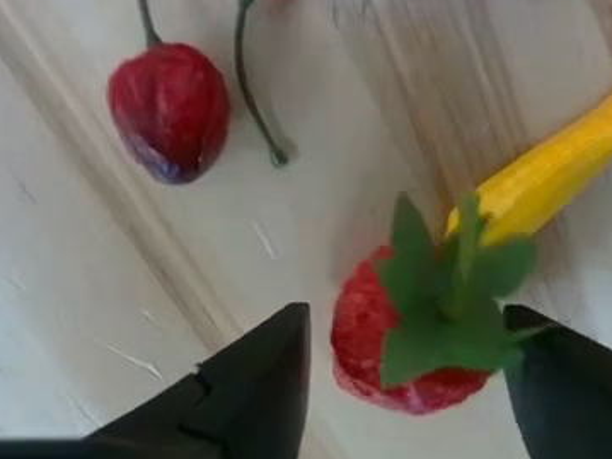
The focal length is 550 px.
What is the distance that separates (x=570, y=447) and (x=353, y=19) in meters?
0.080

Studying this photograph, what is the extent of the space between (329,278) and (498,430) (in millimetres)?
54

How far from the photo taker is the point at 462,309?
3.71 inches

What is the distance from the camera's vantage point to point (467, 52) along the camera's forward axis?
0.335 ft

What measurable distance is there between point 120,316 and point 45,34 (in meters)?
0.058

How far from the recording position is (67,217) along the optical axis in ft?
0.384

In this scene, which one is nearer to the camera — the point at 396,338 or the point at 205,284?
the point at 396,338

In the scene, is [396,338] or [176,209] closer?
[396,338]

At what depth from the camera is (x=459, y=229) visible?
0.102 m

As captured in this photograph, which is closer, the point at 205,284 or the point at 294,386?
the point at 294,386

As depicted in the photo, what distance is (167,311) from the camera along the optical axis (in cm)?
12.1

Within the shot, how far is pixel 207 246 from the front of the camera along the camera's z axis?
0.382ft

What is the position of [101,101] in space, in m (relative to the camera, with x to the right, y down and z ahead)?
(-0.039, -0.025, 0.110)

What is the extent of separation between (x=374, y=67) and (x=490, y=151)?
0.028m

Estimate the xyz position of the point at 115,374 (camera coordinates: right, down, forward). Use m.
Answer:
(-0.042, 0.032, 0.126)

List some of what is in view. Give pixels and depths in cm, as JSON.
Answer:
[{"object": "strawberry", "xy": [408, 333], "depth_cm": 9.3}]

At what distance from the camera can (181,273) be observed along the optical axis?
0.118 meters

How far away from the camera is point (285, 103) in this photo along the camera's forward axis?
0.107 metres
